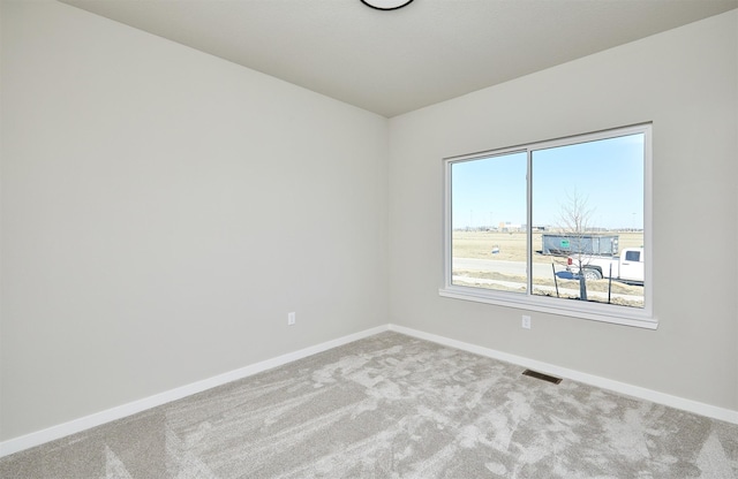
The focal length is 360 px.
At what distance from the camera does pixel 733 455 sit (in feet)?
6.57

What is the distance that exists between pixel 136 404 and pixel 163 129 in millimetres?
1985

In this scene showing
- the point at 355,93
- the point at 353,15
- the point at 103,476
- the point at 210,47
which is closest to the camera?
the point at 103,476

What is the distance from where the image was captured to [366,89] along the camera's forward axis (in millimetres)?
3578

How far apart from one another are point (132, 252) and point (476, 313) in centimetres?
310

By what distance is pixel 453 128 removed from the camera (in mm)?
3850

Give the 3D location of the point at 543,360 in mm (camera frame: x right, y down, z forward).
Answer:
(1575, 1097, 3217)

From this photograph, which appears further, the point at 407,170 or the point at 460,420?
the point at 407,170

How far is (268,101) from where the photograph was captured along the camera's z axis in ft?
10.7

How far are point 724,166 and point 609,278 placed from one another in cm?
107

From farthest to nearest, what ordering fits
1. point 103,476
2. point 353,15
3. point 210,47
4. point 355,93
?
point 355,93 → point 210,47 → point 353,15 → point 103,476

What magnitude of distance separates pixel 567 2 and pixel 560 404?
2707 millimetres

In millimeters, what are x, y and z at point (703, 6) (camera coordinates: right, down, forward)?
(2131, -1485, 2270)

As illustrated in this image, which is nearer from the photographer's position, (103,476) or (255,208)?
(103,476)

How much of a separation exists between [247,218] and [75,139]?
1258 mm

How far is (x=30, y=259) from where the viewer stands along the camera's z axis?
2.13 metres

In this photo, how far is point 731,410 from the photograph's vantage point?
2359 millimetres

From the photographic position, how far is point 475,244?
3895 millimetres

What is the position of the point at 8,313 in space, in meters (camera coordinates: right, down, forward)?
(-2.08, 0.43, 2.06)

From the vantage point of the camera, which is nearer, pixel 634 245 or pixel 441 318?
pixel 634 245

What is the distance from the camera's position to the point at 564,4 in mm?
2244

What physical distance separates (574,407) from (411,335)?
1.97 m

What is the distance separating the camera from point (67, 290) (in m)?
2.25
